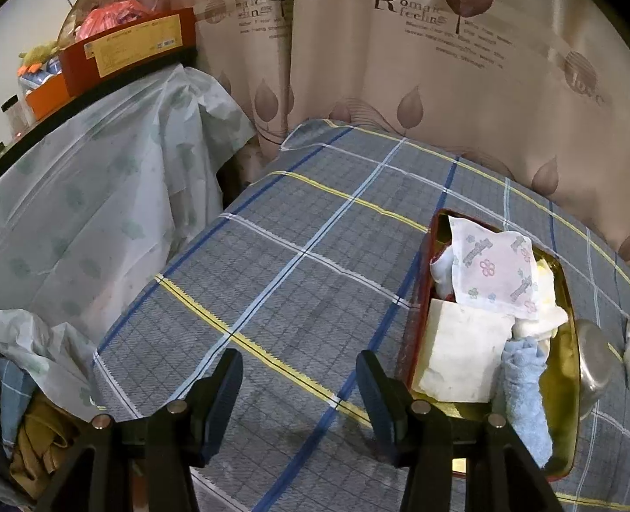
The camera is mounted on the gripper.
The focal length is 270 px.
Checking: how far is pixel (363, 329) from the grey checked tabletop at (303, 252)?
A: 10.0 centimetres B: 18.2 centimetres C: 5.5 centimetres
A
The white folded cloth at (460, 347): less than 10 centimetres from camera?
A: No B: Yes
A
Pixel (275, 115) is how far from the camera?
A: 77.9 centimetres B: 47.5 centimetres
B
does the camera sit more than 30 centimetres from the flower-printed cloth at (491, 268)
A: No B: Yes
A
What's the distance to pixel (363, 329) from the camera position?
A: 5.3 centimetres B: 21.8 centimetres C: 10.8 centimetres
B
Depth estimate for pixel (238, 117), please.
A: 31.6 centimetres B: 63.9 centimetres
B
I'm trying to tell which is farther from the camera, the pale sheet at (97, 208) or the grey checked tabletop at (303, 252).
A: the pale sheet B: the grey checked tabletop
A
